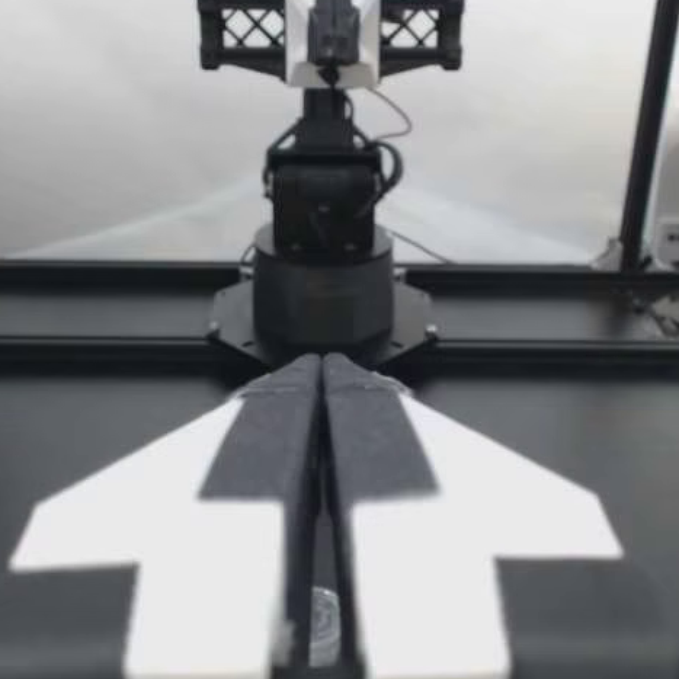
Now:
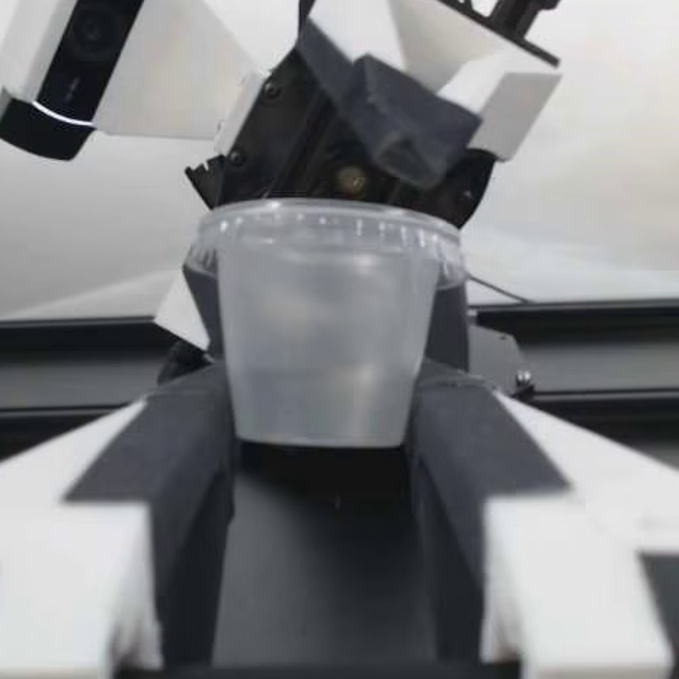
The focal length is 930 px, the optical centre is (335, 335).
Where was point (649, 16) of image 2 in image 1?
[551, 44]
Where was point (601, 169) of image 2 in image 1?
[510, 158]
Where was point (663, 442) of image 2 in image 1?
[523, 379]
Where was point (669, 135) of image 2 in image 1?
[563, 136]
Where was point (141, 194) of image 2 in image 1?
[144, 157]
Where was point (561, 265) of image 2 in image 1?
[477, 229]
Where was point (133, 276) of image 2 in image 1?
[135, 222]
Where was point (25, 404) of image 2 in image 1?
[67, 332]
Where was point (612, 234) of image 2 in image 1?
[517, 208]
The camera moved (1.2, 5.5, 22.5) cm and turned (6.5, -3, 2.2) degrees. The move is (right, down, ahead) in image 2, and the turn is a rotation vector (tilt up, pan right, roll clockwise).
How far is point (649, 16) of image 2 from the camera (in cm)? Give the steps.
Same point in image 1: (551, 44)
Lens distortion: small
Without the rotation = (551, 44) rotated by (-6.5, 3, -2.2) degrees = (587, 145)
Shift in y = 145 - 16 = 129 px
Pixels from centre = 145 - 335 = -190 px
Depth = (focal length · move down - pixels from centre · move ahead) / shift = (930 · 5.5 - (-190) · 22.5) / 129 = (5115 - (-4275)) / 129 = 9390 / 129 = 72.8 cm
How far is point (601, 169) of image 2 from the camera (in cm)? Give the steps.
Same point in image 1: (510, 158)
Lens distortion: small
Without the rotation = (510, 158) rotated by (-6.5, 3, -2.2) degrees = (553, 257)
Shift in y = 257 - 169 = 88 px
Pixels from centre = 257 - 335 = -78 px
Depth = (focal length · move down - pixels from centre · move ahead) / shift = (930 · 5.5 - (-78) · 22.5) / 88 = (5115 - (-1755)) / 88 = 6870 / 88 = 78.1 cm
